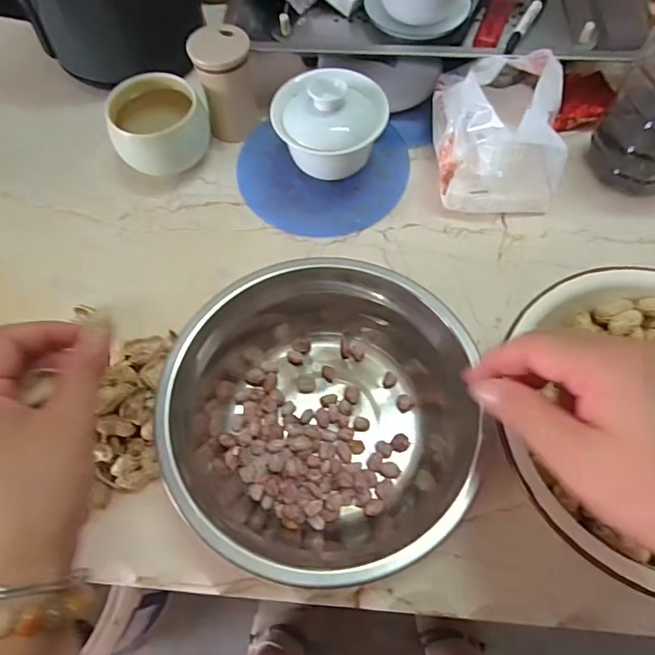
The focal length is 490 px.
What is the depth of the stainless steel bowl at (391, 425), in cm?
32.7
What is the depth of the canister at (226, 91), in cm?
43.2
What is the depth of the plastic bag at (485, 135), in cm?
41.7
